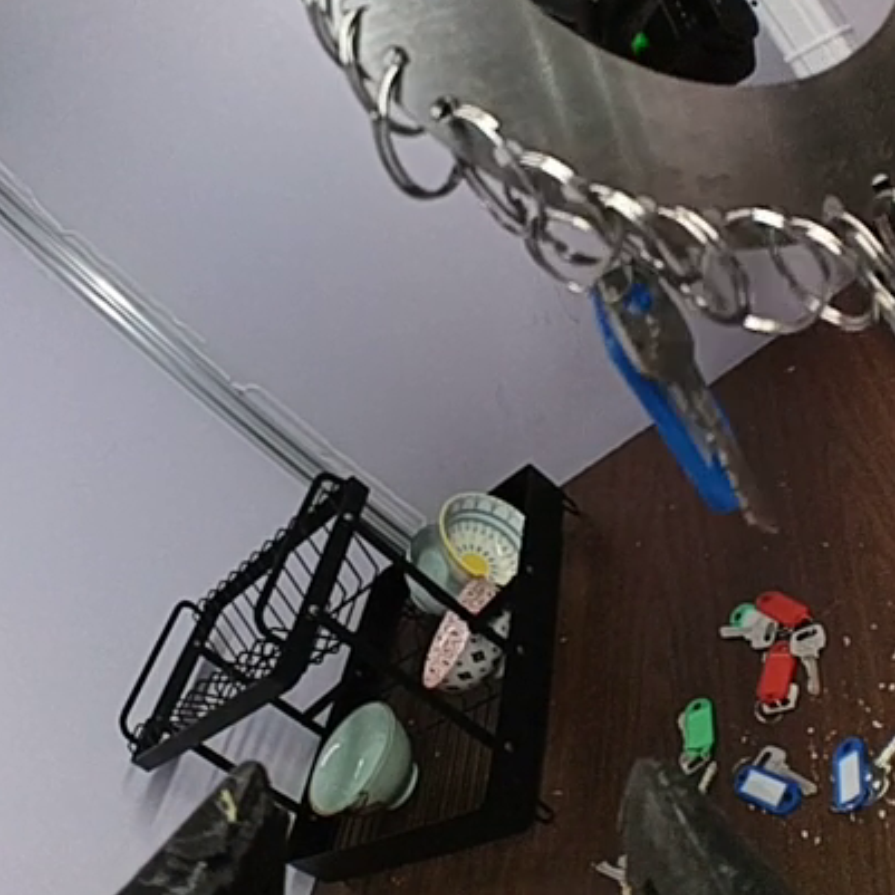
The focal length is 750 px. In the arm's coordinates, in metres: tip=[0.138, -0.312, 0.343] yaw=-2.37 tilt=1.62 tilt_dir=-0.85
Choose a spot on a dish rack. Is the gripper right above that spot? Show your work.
Dish rack: at (320, 597)
Going straight down, the gripper lands: below the picture
Gap right in the picture ≈ -0.218 m
Gap up in the picture ≈ 0.345 m
Picture right, in the arm's axes = (cos(yaw), sin(yaw)) = (cos(-2.37), sin(-2.37)) = (-0.717, -0.697)
Picture up, in the arm's axes = (-sin(yaw), cos(yaw)) = (0.697, -0.717)
Move = gap right × picture right + gap up × picture up = -0.218 × (-0.717, -0.697) + 0.345 × (0.697, -0.717) = (0.397, -0.095) m
Target = tip + move = (0.138, -0.312) + (0.397, -0.095) = (0.535, -0.407) m
Length of the move = √(0.397² + (-0.095)²) = 0.408 m
Lined up (within 0.02 m)? 0.408 ≥ 0.02, so no
